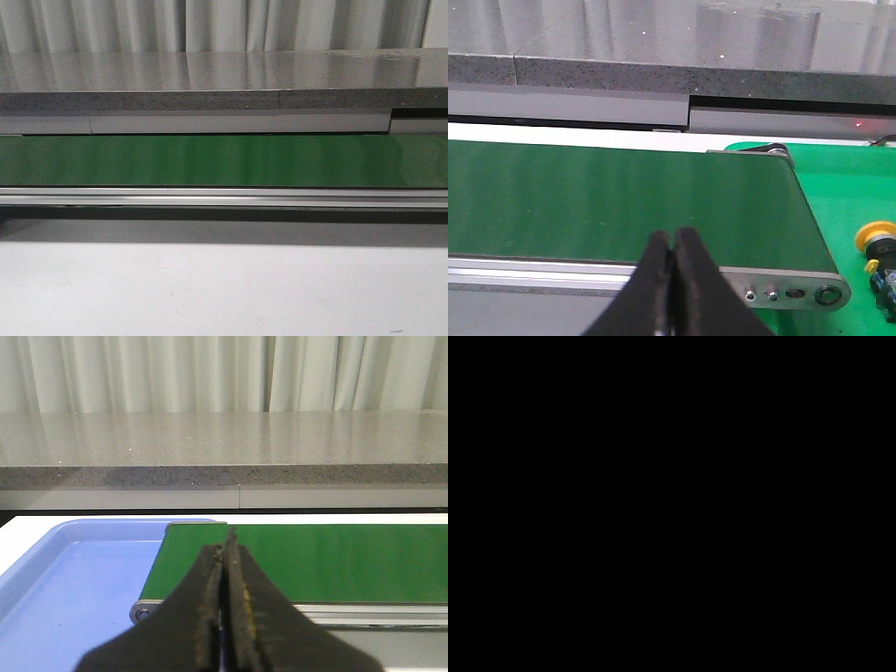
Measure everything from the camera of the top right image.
If I'm looking through this camera, how far away is the green conveyor belt at <594, 198>?
333 mm
If I'm looking through this camera, how far away is the button at <894, 272>?
333 mm
Shift needed to aim at the button at <894, 272>, excluding any forward motion?
right: 160 mm, down: 135 mm
How far to the left or right of where the gripper is pointing is the green conveyor belt at <594, 198>?
left: 63 mm
